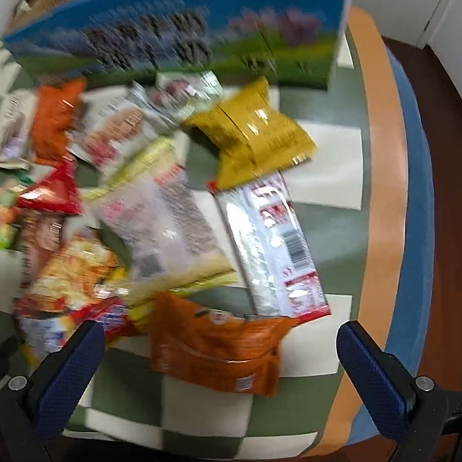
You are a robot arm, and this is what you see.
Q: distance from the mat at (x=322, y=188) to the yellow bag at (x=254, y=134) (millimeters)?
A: Approx. 73 millimeters
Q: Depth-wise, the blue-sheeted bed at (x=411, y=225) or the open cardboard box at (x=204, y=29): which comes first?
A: The open cardboard box
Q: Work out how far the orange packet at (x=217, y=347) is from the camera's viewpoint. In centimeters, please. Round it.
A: Approx. 20 centimeters
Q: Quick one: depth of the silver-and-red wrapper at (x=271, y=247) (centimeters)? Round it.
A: Approx. 22 centimeters
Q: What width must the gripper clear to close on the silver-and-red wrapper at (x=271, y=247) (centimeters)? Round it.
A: Approx. 6 centimeters
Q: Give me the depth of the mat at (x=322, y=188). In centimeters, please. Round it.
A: Approx. 22 centimeters
